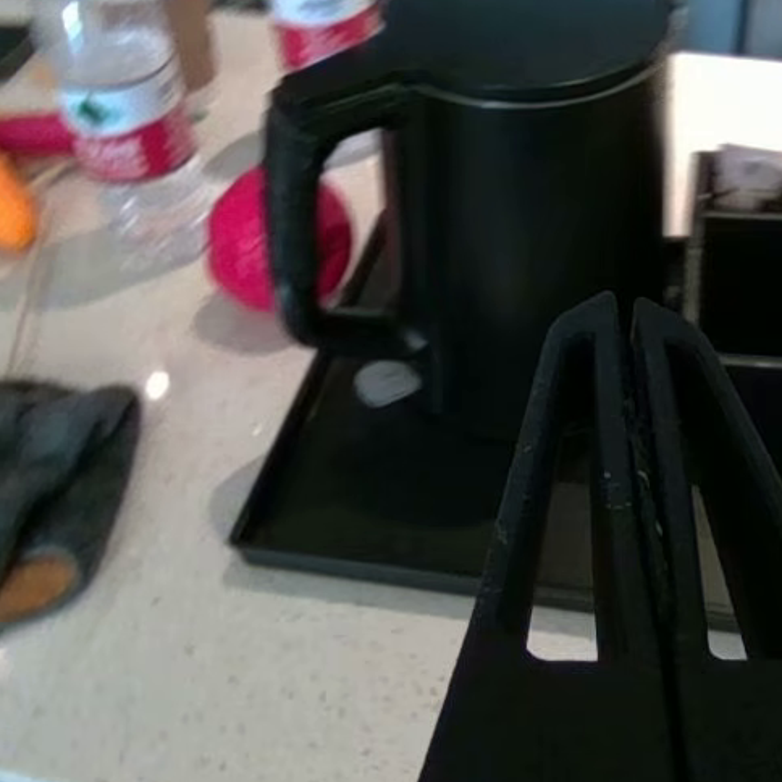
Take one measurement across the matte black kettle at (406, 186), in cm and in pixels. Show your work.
Real span ≈ 16.1 cm
Edges: (267, 178), (662, 203)
Span in the image = √((662 - 267)² + (203 - 178)²) = 396 px
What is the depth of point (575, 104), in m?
0.383
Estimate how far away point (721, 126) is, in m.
0.665
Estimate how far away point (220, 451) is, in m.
0.508
